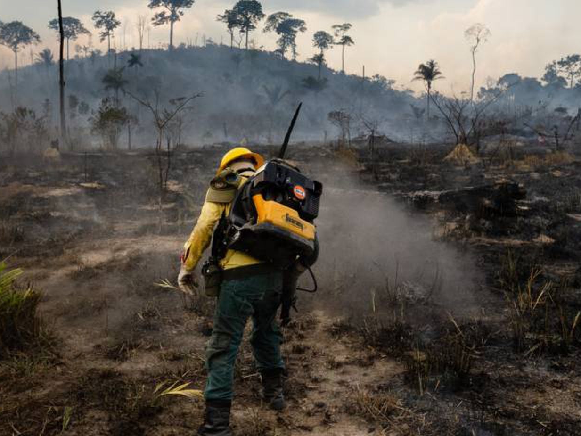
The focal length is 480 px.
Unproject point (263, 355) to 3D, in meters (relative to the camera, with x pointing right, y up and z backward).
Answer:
(-0.18, -0.88, -3.10)

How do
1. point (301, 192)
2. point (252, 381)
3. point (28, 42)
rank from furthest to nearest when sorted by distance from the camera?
point (28, 42) > point (252, 381) > point (301, 192)

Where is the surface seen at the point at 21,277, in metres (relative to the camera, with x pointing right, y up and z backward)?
(-3.37, -0.75, -5.91)

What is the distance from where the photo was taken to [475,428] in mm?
2840

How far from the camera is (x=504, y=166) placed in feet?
49.2

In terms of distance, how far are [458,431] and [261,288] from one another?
1.39 m

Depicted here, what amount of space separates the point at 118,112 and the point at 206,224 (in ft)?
68.5

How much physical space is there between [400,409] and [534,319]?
82.3 inches

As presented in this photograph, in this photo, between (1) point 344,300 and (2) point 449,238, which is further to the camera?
(2) point 449,238

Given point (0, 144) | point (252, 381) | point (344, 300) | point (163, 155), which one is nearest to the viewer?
point (252, 381)

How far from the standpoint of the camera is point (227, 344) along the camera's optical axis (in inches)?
106

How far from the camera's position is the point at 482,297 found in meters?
5.27

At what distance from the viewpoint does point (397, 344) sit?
4028 millimetres

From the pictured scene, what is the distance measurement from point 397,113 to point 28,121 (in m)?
56.6

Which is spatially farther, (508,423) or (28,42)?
(28,42)

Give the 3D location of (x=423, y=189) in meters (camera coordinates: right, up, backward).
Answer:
(3.07, 0.66, -11.41)

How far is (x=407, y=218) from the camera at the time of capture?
8.31 meters

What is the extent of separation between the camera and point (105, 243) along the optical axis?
7616 mm

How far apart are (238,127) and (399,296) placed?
47.4 m

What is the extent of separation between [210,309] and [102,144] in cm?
2661

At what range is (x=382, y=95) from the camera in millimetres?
77548

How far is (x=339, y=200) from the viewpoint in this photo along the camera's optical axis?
897 centimetres

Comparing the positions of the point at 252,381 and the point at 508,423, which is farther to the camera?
the point at 252,381
